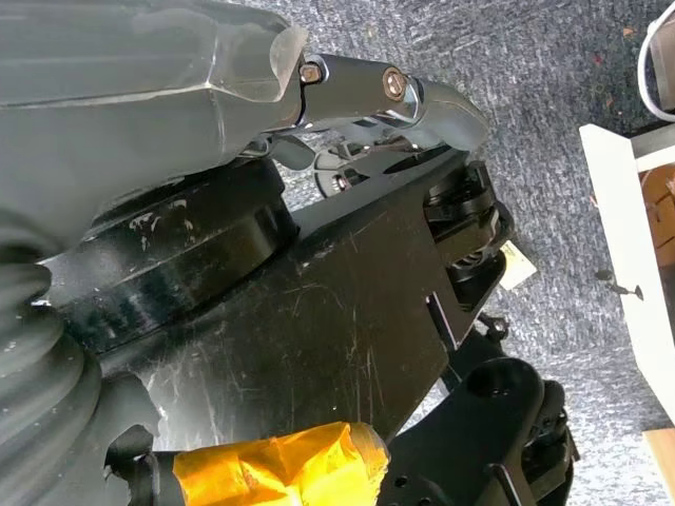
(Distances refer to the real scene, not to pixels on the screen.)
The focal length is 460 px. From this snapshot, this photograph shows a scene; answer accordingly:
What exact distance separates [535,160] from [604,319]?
279mm

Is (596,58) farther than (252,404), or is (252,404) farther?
(596,58)

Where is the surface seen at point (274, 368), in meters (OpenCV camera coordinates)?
(-0.022, 0.041, 0.163)

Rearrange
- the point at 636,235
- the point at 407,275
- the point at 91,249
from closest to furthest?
1. the point at 91,249
2. the point at 407,275
3. the point at 636,235

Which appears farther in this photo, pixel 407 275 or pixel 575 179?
pixel 575 179

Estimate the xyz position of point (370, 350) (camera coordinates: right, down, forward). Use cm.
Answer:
(1.4, 4.1, 19.2)

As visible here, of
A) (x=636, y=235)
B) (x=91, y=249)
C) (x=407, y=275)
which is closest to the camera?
(x=91, y=249)

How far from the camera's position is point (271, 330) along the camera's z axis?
16.3cm

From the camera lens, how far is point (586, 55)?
552 millimetres

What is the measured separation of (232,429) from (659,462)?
2.606 feet

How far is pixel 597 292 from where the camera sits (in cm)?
66.7

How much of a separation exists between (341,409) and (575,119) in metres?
0.56

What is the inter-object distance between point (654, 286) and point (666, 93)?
0.24 metres

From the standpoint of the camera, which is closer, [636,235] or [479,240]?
[479,240]

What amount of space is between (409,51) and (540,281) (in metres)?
0.39

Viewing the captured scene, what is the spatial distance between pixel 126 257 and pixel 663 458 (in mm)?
849

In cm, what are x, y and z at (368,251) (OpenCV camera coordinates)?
(1.4, -0.1, 19.7)

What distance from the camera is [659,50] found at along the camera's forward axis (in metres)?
0.52

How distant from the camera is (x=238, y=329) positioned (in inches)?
6.15

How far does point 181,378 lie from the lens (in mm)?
146

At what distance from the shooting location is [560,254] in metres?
0.66

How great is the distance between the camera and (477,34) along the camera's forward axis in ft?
1.89

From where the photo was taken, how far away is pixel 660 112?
0.50 meters
